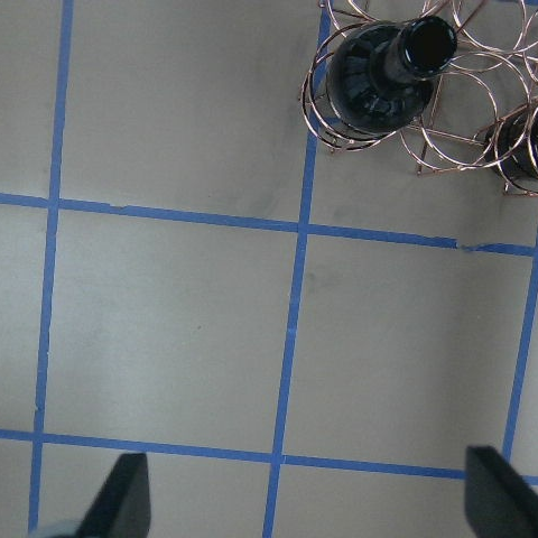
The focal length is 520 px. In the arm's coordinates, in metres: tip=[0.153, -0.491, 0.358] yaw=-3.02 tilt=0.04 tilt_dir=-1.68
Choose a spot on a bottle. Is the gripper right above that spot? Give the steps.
Bottle: pixel (378, 86)
Spot straight below the gripper: (274, 309)
Offset right in the image ≈ 0.062 m
Offset up in the image ≈ 0.163 m
Image right, in the arm's axes = (cos(yaw), sin(yaw)) = (cos(-3.02), sin(-3.02)) = (-0.993, -0.121)
Image up, in the arm's axes = (-sin(yaw), cos(yaw)) = (0.121, -0.993)
Move = offset right · image right + offset up · image up = 0.062 · (-0.993, -0.121) + 0.163 · (0.121, -0.993) = (-0.042, -0.169) m
New position = tip + move = (0.153, -0.491) + (-0.042, -0.169) = (0.111, -0.660) m
Distance to move = √((-0.042)² + (-0.169)²) = 0.174 m
Lined up (within 0.02 m)? 0.174 ≥ 0.02, so no
